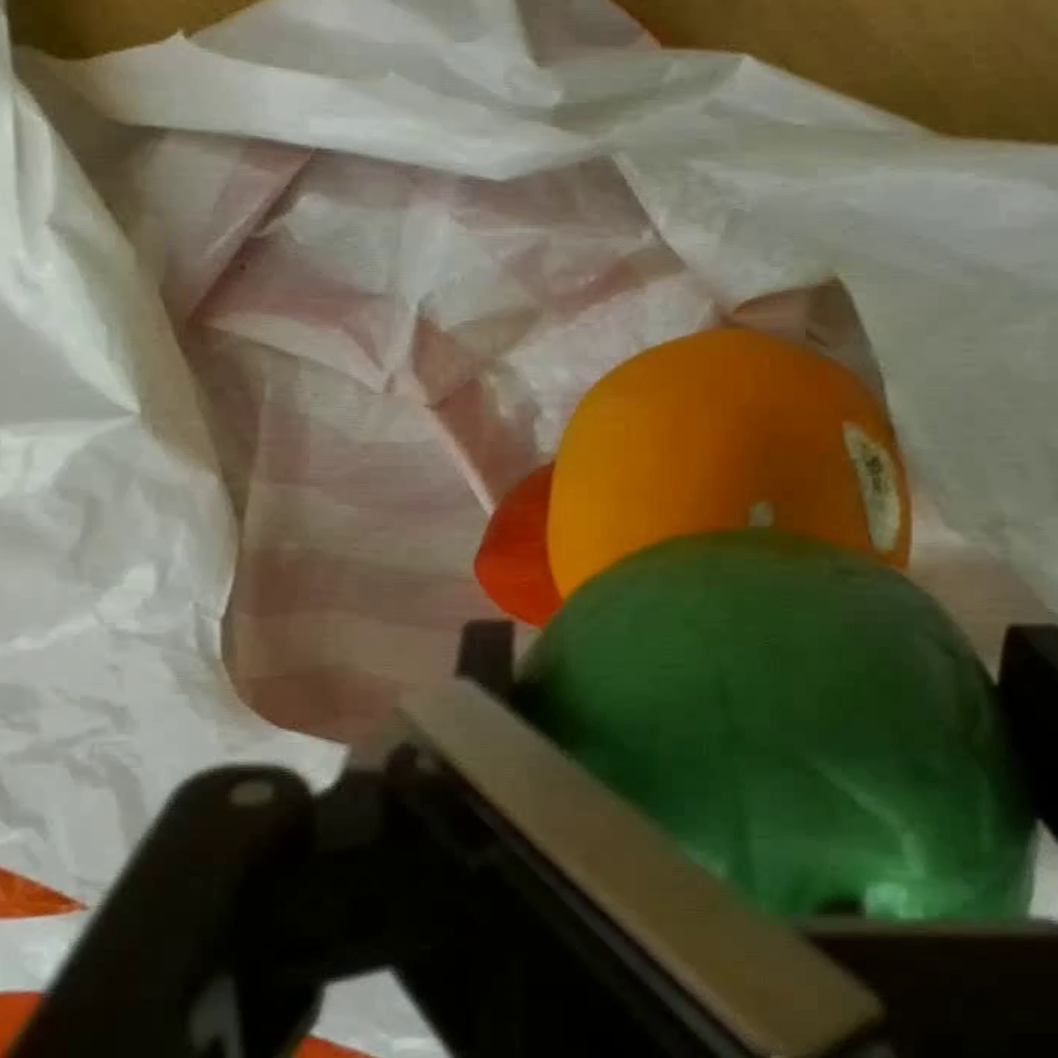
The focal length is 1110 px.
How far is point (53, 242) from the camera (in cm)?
21.2
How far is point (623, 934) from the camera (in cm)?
8.3
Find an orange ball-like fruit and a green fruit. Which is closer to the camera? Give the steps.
Orange ball-like fruit: at (776, 451), depth ~ 17.7 cm
Green fruit: at (756, 682), depth ~ 12.9 cm
Compare the depths: 12.9 < 17.7
Closer: green fruit
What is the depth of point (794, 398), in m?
0.18
